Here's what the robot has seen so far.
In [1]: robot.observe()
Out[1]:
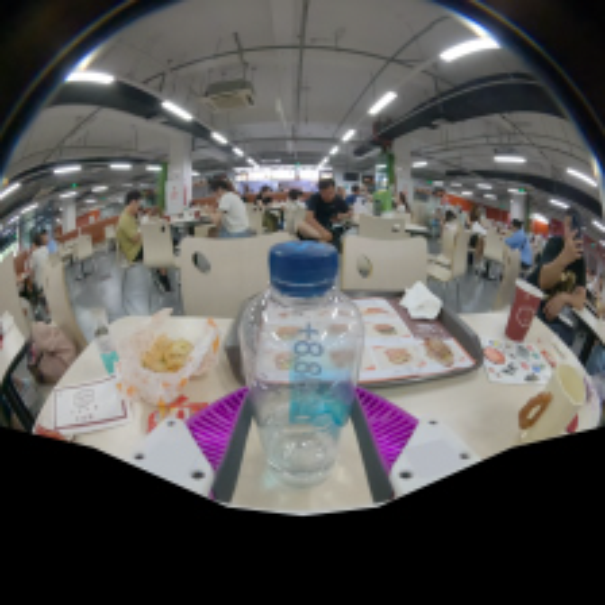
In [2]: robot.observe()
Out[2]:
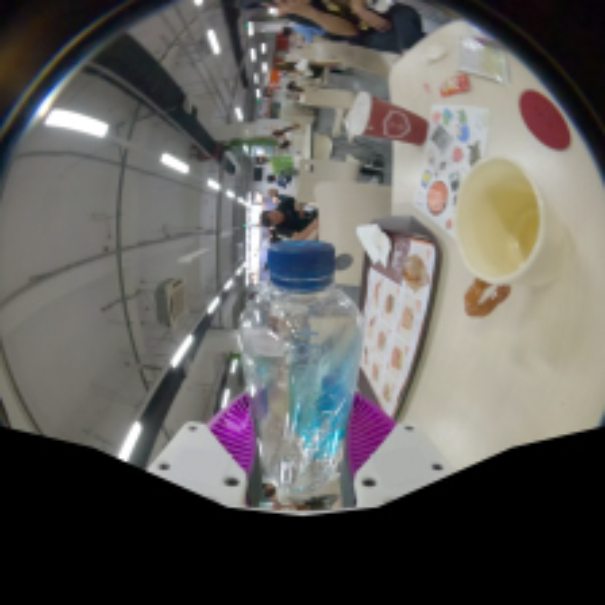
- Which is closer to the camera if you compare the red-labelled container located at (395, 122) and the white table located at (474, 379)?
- Of the red-labelled container located at (395, 122) and the white table located at (474, 379), the camera is closer to the white table.
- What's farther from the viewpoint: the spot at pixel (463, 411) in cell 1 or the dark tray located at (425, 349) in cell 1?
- Seen from the camera, of the spot at pixel (463, 411) in cell 1 and the dark tray located at (425, 349) in cell 1 the further one is the dark tray located at (425, 349) in cell 1.
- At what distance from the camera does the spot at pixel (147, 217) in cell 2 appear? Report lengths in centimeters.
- Measured from the camera, the spot at pixel (147, 217) in cell 2 is 355.3 cm away.
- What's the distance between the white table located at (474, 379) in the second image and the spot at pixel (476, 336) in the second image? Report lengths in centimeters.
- The actual distance between the white table located at (474, 379) in the second image and the spot at pixel (476, 336) in the second image is close to 5.5 cm.
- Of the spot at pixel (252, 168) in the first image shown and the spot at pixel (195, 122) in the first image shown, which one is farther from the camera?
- Of the spot at pixel (195, 122) in the first image shown and the spot at pixel (252, 168) in the first image shown, the one farther from the camera is the spot at pixel (252, 168) in the first image shown.
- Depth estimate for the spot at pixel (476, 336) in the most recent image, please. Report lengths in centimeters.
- The spot at pixel (476, 336) in the most recent image has a depth from the camera of 23.0 cm.
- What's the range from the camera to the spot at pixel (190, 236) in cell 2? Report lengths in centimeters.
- The depth of the spot at pixel (190, 236) in cell 2 is 547.9 cm.
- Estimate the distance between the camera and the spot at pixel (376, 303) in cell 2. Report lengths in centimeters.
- The distance between the camera and the spot at pixel (376, 303) in cell 2 comes out to 53.2 cm.
